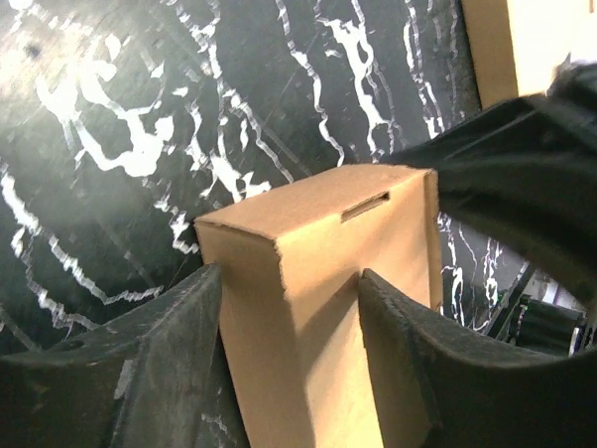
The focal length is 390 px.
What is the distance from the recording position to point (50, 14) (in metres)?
0.11

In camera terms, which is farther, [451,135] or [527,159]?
[451,135]

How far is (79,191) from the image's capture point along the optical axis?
126 millimetres

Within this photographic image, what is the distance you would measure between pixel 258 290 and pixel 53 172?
0.249ft

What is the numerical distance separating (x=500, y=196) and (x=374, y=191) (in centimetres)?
7.1

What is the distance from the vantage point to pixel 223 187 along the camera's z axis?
0.16m

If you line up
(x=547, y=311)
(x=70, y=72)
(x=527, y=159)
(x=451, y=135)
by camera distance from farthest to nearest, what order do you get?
(x=547, y=311), (x=451, y=135), (x=527, y=159), (x=70, y=72)

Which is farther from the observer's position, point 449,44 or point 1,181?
point 449,44

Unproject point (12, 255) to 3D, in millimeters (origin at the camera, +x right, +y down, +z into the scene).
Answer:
(-87, 10, 116)

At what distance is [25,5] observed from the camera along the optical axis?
0.361ft

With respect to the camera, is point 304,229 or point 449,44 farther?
point 449,44

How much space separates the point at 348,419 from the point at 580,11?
438mm

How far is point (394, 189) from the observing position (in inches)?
6.15

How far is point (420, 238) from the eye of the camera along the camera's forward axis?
177 millimetres

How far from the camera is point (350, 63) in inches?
8.16

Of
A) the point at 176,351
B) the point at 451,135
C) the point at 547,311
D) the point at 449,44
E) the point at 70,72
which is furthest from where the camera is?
the point at 547,311

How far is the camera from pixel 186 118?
149mm

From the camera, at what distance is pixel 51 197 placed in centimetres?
12.1

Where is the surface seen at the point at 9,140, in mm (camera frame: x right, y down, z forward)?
(-85, -24, 111)

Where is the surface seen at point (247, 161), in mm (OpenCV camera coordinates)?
(-22, -27, 171)

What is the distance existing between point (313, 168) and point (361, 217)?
0.212 feet

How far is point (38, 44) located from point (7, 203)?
48mm

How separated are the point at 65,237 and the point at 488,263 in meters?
0.37
